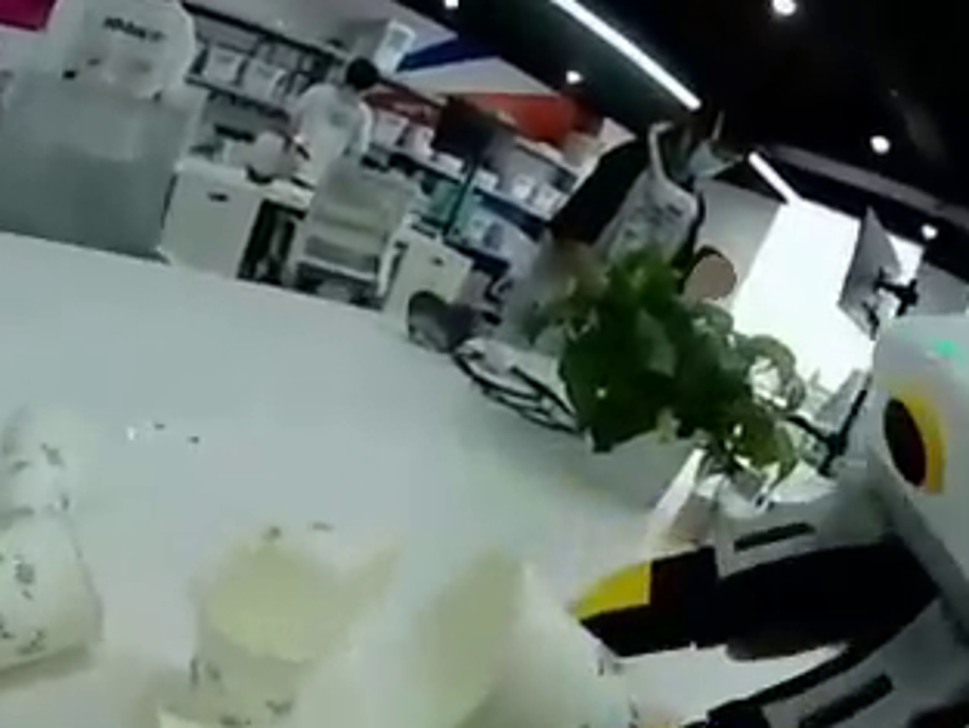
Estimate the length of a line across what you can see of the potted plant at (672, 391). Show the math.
True size: about 20.9 cm
Edge pixels: (629, 442), (732, 322)
Size in pixels = sqrt((732 - 629)^2 + (442 - 322)^2) = 158 px
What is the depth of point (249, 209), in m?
2.386
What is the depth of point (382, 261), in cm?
284.7
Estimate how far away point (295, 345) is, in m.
0.884
